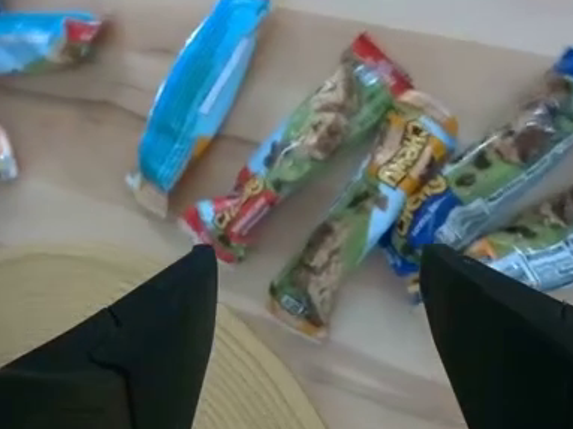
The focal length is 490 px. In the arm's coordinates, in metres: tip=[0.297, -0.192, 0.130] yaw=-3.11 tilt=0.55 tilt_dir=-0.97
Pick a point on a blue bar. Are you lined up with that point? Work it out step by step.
Blue bar: pixel (196, 78)
Where the gripper would land: (390, 251)
Error right in the image: about -0.092 m
Error up in the image: about 0.086 m
Image right, in the arm's axes = (cos(yaw), sin(yaw)) = (cos(-3.11), sin(-3.11)) = (-1.000, -0.032)
Image up, in the arm's axes = (-sin(yaw), cos(yaw)) = (0.032, -1.000)
Move = error right * image right + error up * image up = -0.092 * (-1.000, -0.032) + 0.086 * (0.032, -1.000) = (0.095, -0.083) m
New position = tip + move = (0.297, -0.192) + (0.095, -0.083) = (0.392, -0.275) m
Distance to move = sqrt(0.095^2 + (-0.083)^2) = 0.126 m
Lined up (within 0.02 m)? 0.126 >= 0.02, so no
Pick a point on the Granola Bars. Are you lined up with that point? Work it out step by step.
Granola Bars: pixel (370, 198)
Where the gripper would land: (390, 251)
Error right in the image: about -0.008 m
Error up in the image: about 0.024 m
Image right, in the arm's axes = (cos(yaw), sin(yaw)) = (cos(-3.11), sin(-3.11)) = (-1.000, -0.032)
Image up, in the arm's axes = (-sin(yaw), cos(yaw)) = (0.032, -1.000)
Move = error right * image right + error up * image up = -0.008 * (-1.000, -0.032) + 0.024 * (0.032, -1.000) = (0.009, -0.024) m
New position = tip + move = (0.297, -0.192) + (0.009, -0.024) = (0.306, -0.216) m
Distance to move = sqrt(0.009^2 + (-0.024)^2) = 0.026 m
Lined up (within 0.02 m)? 0.026 >= 0.02, so no
